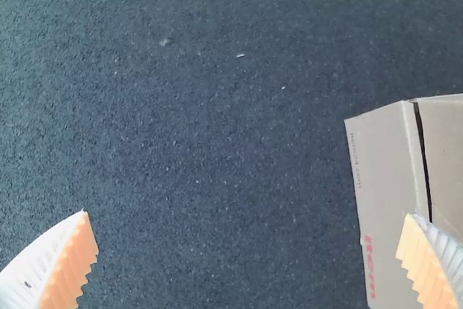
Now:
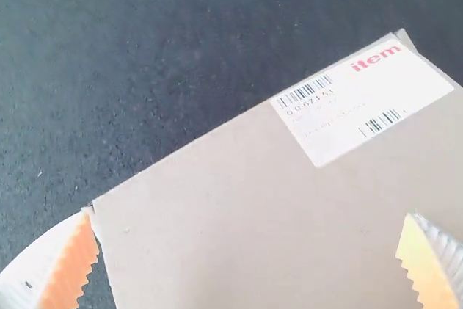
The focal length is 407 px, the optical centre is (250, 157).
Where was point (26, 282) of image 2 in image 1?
on the gripper
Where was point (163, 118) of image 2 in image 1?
[394, 65]
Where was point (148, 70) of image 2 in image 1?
[390, 17]
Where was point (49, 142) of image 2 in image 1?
[266, 28]
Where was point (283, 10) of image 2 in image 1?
out of view
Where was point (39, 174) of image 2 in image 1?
[240, 55]
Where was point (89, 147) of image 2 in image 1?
[314, 55]
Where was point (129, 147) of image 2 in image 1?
[356, 74]
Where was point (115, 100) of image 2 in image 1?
[354, 26]
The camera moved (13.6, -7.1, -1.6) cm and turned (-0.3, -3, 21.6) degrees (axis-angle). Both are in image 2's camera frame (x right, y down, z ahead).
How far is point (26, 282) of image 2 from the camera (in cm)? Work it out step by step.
In image 1: it moves with the camera, so can't triangulate
Depth ≈ 8.7 cm
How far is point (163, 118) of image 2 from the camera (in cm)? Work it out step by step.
In image 1: (394, 65)
Lens distortion: too large to triangulate
Depth ≈ 26.0 cm
